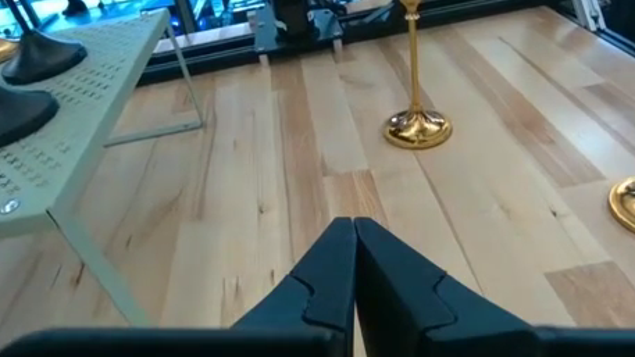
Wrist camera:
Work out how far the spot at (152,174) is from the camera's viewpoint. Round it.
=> Depth: 48 centimetres.
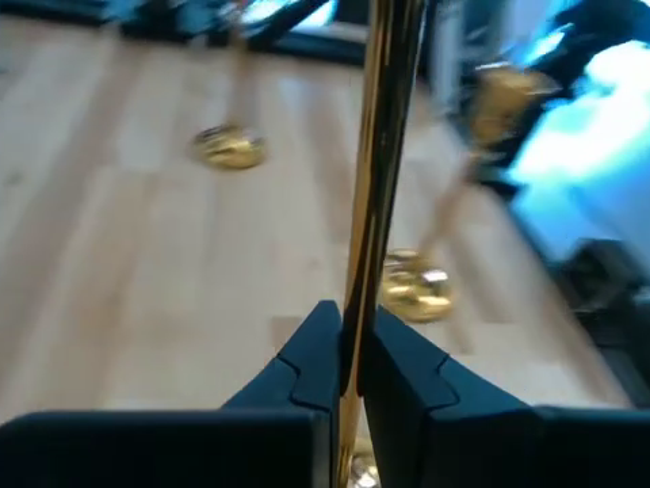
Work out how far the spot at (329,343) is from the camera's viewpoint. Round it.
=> Depth: 8 centimetres.
